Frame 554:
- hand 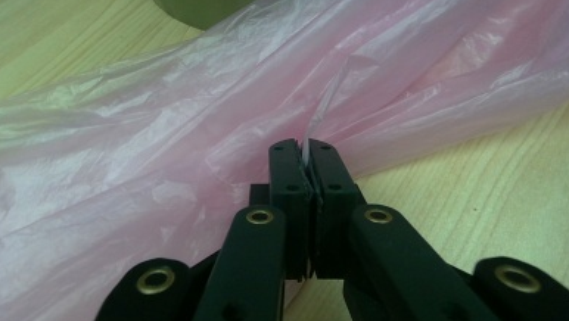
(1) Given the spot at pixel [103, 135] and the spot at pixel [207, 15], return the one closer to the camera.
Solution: the spot at pixel [103, 135]
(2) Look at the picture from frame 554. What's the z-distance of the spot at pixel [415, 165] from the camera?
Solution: 0.113 m
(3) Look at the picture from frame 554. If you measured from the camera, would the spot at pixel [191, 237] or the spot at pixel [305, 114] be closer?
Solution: the spot at pixel [191, 237]
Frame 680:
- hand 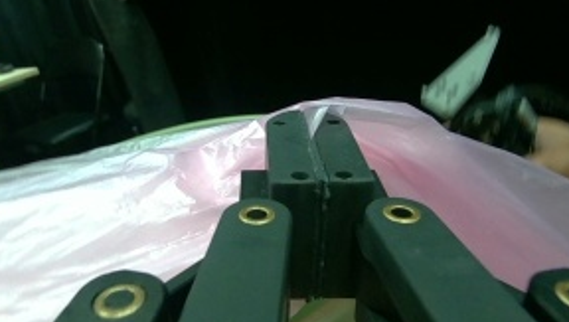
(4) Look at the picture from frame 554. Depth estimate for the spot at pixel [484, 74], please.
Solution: 0.118 m
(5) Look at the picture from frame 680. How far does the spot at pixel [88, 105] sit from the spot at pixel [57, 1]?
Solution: 0.629 m
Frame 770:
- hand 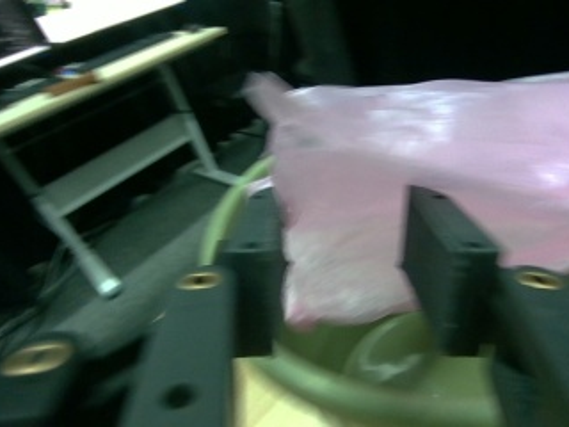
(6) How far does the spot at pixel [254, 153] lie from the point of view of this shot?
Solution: 2.294 m
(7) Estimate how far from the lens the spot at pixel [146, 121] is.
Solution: 2.045 m
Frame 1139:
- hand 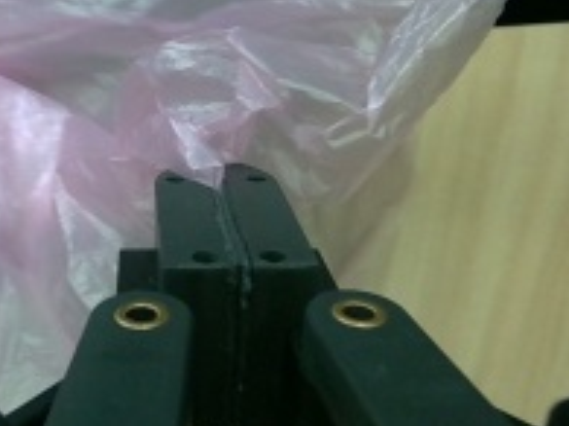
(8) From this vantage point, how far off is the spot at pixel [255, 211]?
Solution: 0.101 m
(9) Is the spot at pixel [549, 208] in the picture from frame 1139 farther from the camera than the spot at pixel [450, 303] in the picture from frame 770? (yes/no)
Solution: yes
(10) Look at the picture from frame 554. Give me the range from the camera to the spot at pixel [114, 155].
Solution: 0.111 m
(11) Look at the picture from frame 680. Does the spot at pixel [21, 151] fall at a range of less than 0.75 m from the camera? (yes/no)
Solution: no
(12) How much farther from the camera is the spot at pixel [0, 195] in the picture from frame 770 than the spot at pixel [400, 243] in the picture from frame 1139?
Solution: 1.239 m
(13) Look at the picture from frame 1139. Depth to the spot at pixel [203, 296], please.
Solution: 0.085 m
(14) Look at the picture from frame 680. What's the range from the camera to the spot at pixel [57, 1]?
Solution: 2.180 m
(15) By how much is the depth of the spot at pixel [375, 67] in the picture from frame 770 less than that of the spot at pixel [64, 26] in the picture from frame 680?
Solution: 0.799 m
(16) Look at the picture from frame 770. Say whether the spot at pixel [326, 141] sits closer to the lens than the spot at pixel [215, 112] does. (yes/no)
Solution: yes
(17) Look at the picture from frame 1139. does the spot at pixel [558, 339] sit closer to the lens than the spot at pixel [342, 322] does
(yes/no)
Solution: no
